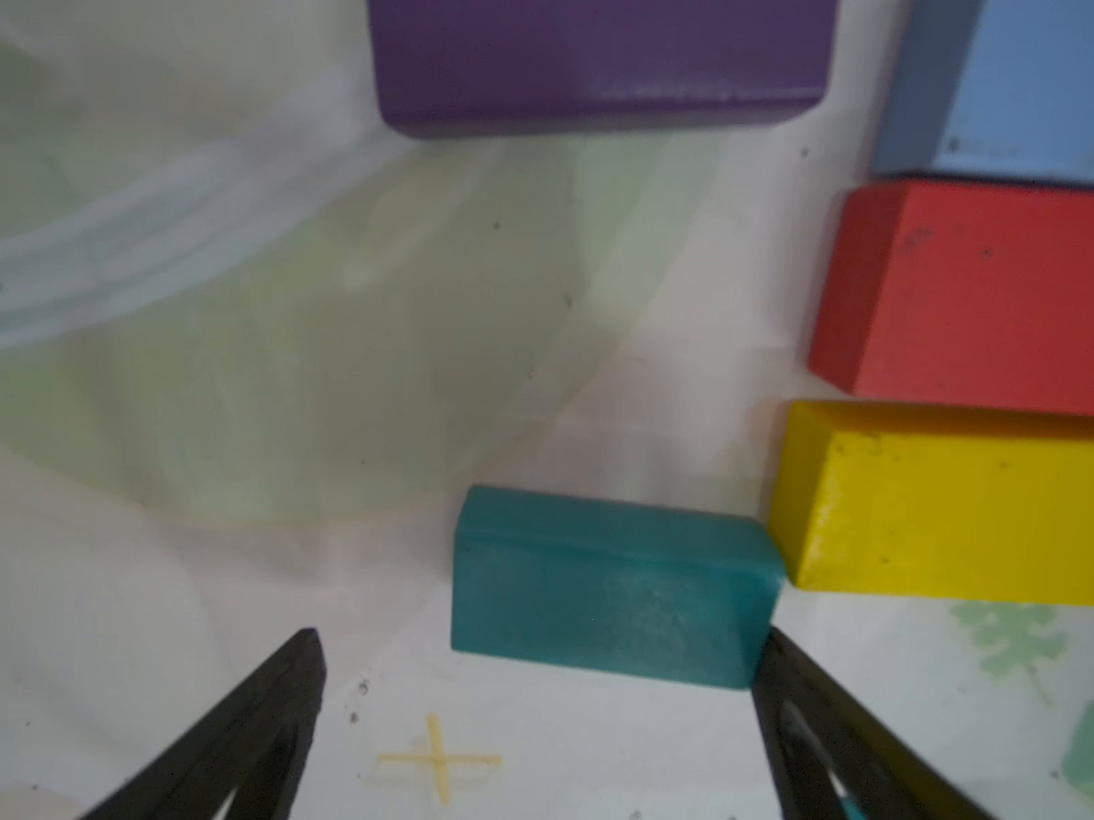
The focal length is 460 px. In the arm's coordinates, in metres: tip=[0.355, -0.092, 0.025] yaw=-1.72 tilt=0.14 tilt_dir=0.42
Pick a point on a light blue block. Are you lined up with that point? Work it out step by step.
Light blue block: at (1073, 85)
Spot straight below the gripper: (543, 657)
Offset right in the picture ≈ 0.069 m
Offset up in the picture ≈ 0.094 m
Picture right, in the arm's axes = (cos(yaw), sin(yaw)) = (cos(-1.72), sin(-1.72)) = (-0.149, -0.989)
Picture up, in the arm's axes = (-sin(yaw), cos(yaw)) = (0.989, -0.149)
Move = offset right × picture right + offset up × picture up = 0.069 × (-0.149, -0.989) + 0.094 × (0.989, -0.149) = (0.083, -0.082) m
Target = tip + move = (0.355, -0.092) + (0.083, -0.082) = (0.438, -0.174) m
Length of the move = √(0.083² + (-0.082)²) = 0.117 m
Lined up (within 0.02 m)? 0.117 ≥ 0.02, so no
